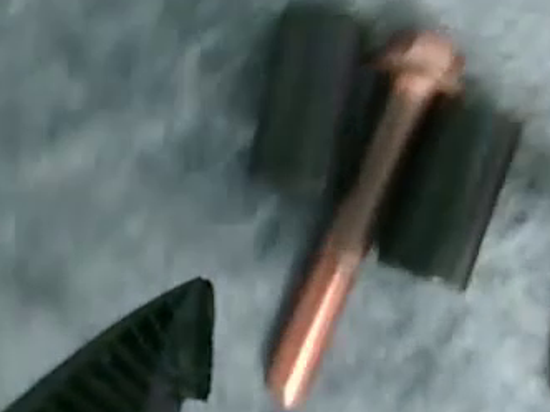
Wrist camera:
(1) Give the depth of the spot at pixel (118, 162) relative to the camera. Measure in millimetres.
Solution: It's about 146 millimetres away.
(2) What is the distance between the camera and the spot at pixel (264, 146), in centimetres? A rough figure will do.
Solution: I'd say 13 centimetres.
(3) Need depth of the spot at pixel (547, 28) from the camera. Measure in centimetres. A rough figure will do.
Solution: It's roughly 15 centimetres from the lens.
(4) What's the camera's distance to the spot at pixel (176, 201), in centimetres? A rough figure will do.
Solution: About 15 centimetres from the camera.
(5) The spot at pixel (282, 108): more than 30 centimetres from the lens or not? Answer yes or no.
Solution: no
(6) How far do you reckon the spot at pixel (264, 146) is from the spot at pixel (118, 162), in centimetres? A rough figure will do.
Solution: Best guess: 3 centimetres.
